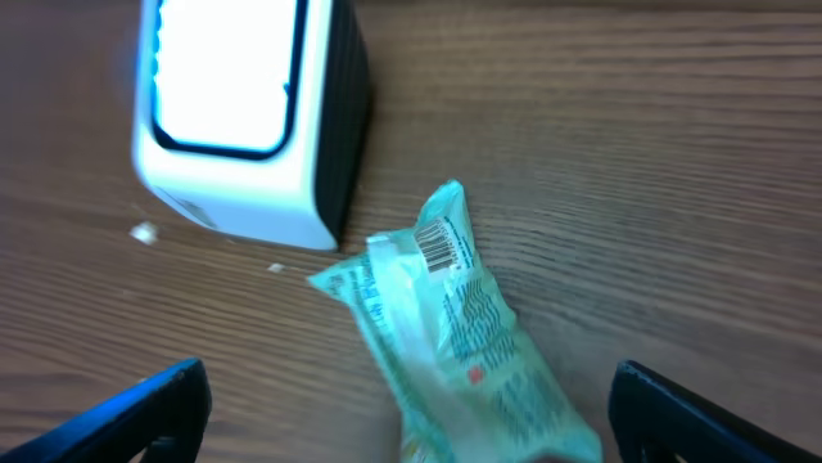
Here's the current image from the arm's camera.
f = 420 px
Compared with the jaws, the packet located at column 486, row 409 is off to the right.
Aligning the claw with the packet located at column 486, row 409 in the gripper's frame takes 3cm to the right and 6cm down.
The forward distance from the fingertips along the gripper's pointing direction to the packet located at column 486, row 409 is 4cm.
